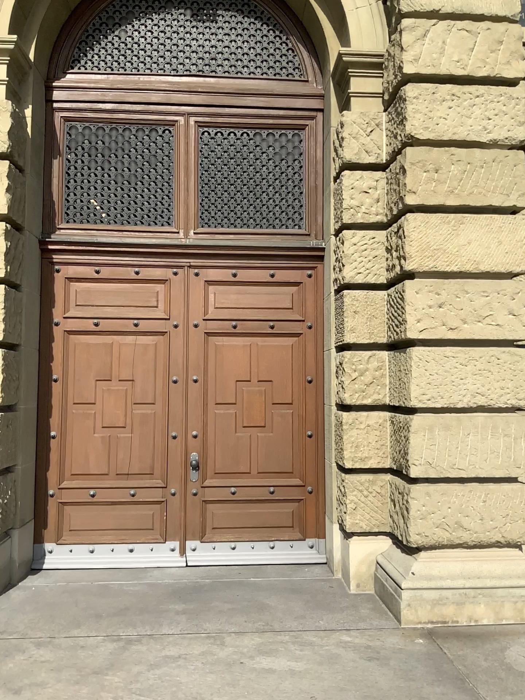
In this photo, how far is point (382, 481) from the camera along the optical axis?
4.62 metres

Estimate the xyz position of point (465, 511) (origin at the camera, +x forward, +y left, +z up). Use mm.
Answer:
(4246, -1483, -1231)

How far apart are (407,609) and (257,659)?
45.8 inches

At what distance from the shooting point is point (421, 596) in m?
4.02

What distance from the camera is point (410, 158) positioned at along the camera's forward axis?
450 centimetres

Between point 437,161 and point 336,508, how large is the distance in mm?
2941

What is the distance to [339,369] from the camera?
4895mm

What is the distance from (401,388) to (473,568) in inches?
53.9

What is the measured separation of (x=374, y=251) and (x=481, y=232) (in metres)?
0.83

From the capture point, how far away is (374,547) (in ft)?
15.0

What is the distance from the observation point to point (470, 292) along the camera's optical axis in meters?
4.37

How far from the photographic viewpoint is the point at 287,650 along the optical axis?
11.8 ft

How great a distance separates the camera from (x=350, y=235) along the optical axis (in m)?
4.94

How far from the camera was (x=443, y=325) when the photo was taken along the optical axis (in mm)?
4371

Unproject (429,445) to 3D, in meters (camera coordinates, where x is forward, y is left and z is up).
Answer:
(4.32, -1.24, -0.77)

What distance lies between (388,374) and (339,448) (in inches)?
31.2

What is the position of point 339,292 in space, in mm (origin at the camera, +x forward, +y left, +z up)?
(4969, -663, 425)
